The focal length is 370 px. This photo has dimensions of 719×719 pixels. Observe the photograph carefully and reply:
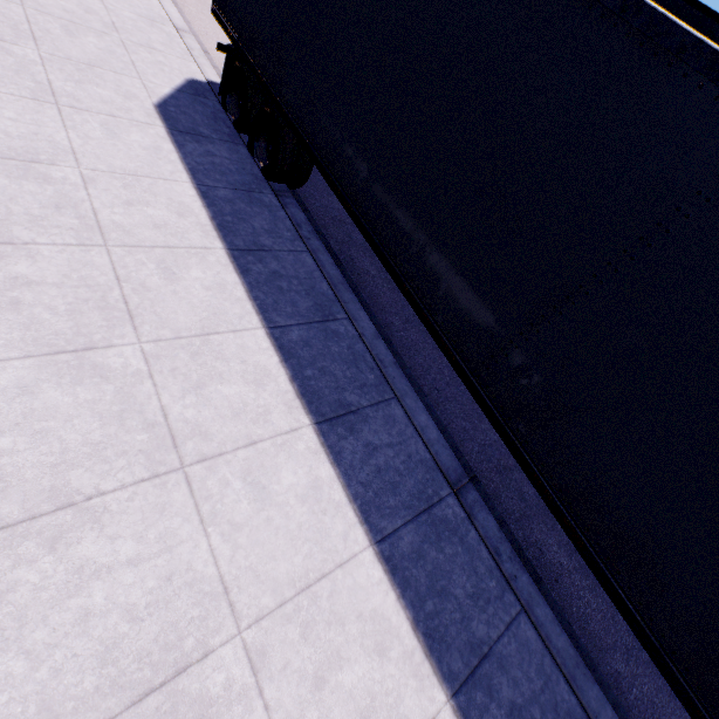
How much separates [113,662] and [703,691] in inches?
160

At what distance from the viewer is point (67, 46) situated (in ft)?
18.0

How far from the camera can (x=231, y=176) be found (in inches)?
220

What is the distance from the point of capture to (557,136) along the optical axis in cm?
285

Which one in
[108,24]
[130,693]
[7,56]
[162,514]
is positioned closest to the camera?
[130,693]

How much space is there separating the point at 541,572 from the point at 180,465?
4254 mm

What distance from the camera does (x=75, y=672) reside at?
2.13m

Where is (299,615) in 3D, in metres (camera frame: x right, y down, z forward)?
(-0.45, 1.92, 2.81)

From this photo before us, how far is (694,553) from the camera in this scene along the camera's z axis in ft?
8.70

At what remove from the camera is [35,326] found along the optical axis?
3.08m

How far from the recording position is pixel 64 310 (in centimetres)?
327

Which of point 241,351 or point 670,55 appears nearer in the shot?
point 670,55

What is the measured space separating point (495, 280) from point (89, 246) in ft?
13.1

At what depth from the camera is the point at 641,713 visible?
404cm

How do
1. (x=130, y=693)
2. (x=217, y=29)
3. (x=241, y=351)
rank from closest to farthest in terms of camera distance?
(x=130, y=693) < (x=241, y=351) < (x=217, y=29)

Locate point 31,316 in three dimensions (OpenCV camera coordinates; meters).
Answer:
(-2.73, -0.36, 3.10)

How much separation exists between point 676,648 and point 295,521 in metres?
3.06

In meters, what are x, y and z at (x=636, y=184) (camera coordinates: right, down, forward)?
(1.88, -1.19, 2.55)

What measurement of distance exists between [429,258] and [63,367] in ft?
11.2

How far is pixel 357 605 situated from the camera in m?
3.04

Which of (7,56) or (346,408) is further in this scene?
(7,56)

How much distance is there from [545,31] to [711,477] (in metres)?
3.39

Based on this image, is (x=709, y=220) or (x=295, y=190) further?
(x=295, y=190)
